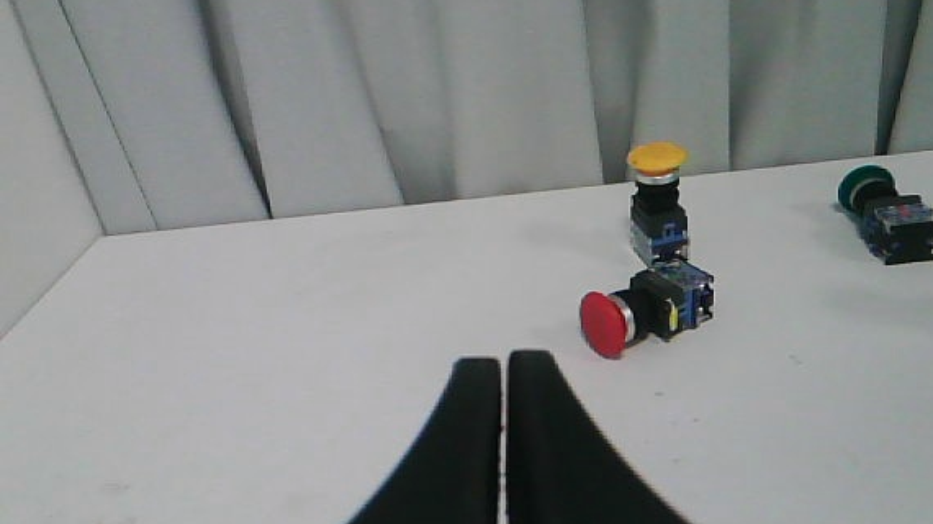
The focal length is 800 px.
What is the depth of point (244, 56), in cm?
60.7
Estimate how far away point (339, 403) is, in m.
0.452
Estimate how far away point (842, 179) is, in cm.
63.6
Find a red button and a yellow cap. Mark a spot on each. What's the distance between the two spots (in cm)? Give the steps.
Red button: pixel (601, 316), depth: about 44.8 cm
Yellow cap: pixel (657, 159), depth: about 52.1 cm
Offset across the image: about 10.2 cm
Depth offset = 52.1 - 44.8 = 7.3 cm
Straight-line distance = sqrt(offset across the image^2 + depth offset^2) = sqrt(10.2^2 + 7.3^2) = 12.5 cm
